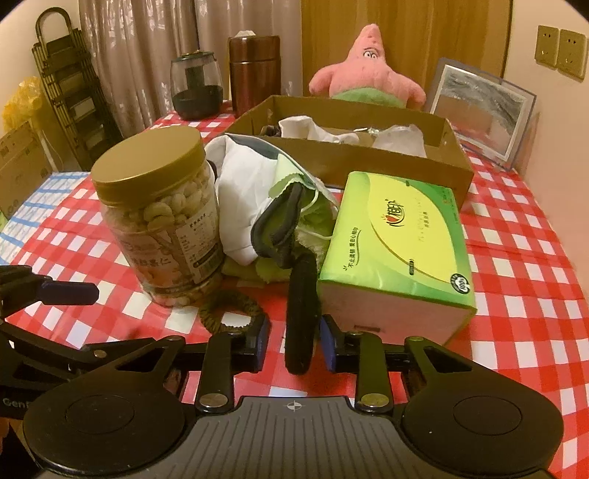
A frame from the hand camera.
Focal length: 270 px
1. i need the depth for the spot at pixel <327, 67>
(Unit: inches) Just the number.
18.4
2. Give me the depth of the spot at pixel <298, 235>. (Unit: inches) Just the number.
9.0
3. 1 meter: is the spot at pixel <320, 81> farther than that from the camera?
no
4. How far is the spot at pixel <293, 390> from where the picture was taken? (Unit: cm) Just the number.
18.2
